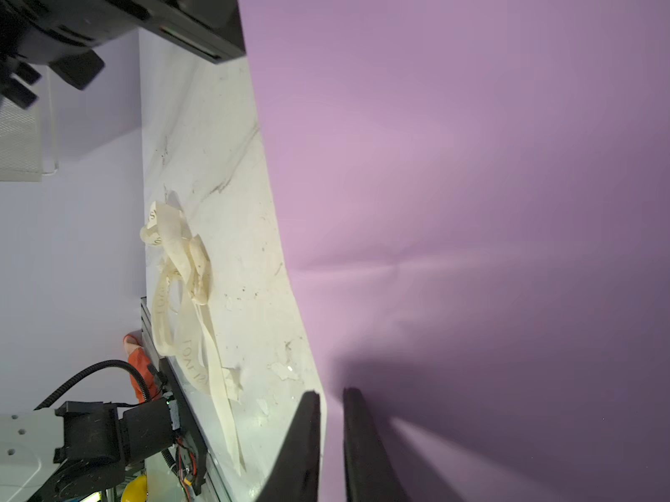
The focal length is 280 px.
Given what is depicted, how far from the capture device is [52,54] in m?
0.145

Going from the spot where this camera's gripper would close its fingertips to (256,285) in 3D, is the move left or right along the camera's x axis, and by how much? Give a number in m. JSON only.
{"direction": "left", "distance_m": 0.054}

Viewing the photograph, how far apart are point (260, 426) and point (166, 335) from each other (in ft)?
0.611

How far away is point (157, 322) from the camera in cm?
33.4

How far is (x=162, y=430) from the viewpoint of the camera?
0.370 meters

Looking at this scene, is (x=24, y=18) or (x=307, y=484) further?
(x=24, y=18)

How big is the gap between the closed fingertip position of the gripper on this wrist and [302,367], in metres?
0.082

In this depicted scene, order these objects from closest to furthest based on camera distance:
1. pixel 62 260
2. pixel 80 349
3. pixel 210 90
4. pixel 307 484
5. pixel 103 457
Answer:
pixel 307 484
pixel 210 90
pixel 103 457
pixel 62 260
pixel 80 349

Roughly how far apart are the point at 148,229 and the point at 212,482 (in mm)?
297

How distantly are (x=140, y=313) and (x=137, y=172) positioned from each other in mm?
293

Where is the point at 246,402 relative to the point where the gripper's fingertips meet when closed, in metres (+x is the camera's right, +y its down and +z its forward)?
(-0.071, 0.071, 0.143)

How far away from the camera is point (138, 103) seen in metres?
0.520

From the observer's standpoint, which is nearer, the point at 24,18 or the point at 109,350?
the point at 24,18

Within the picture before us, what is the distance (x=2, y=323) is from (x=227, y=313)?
53.7cm

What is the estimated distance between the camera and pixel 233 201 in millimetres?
227

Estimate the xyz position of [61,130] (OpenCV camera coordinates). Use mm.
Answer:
(-468, -193, 464)

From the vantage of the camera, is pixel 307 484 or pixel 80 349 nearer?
pixel 307 484

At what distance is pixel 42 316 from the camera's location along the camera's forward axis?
1.690ft

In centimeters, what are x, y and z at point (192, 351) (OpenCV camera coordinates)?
(-15.7, 10.4, 31.0)

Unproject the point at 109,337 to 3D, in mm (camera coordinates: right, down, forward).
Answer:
(-486, 175, 600)

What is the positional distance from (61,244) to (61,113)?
0.709 feet

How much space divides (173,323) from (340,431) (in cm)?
30.2

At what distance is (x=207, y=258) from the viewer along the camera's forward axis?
281 millimetres

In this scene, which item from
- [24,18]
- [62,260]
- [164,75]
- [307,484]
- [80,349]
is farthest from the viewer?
[80,349]

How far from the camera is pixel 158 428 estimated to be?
36.8 centimetres

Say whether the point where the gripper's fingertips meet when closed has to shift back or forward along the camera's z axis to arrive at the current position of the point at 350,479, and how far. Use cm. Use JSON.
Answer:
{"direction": "back", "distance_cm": 2.7}

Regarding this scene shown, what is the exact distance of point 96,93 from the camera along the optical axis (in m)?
0.479
